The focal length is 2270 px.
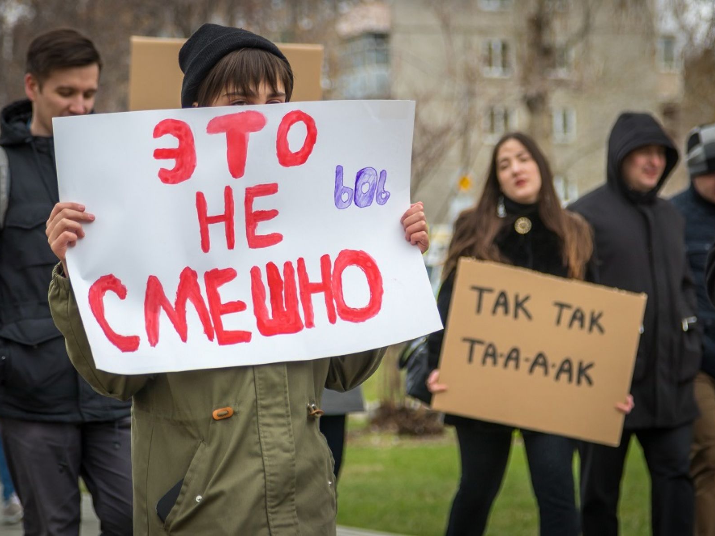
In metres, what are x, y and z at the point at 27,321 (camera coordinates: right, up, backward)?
(-1.09, -0.18, -7.47)

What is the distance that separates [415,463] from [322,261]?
48.7ft

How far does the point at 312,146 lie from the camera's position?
5374mm

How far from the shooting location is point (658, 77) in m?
72.9

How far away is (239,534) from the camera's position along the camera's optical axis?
4.83 meters

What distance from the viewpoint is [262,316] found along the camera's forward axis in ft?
17.0

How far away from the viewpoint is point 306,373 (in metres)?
5.20

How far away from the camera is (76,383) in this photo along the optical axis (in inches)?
292

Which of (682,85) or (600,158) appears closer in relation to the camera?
(682,85)

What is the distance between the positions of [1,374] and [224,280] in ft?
7.72

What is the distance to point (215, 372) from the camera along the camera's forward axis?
5.03 meters

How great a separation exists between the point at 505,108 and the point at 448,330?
75.5ft

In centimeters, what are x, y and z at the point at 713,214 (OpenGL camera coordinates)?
(184, 28, -1175)

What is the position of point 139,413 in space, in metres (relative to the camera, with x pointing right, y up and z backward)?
(-0.50, -0.34, -5.25)

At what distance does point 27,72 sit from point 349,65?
1006 inches

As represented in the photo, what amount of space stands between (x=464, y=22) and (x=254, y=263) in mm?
31393

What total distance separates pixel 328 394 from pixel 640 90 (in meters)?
54.8

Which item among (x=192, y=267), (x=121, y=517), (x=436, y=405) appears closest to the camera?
(x=192, y=267)

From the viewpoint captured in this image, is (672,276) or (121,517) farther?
(672,276)

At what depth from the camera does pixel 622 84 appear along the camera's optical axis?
2001 inches

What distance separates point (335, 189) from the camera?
5.40 m

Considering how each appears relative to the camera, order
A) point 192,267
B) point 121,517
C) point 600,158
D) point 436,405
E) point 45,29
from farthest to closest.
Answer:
point 600,158 > point 45,29 > point 436,405 > point 121,517 > point 192,267
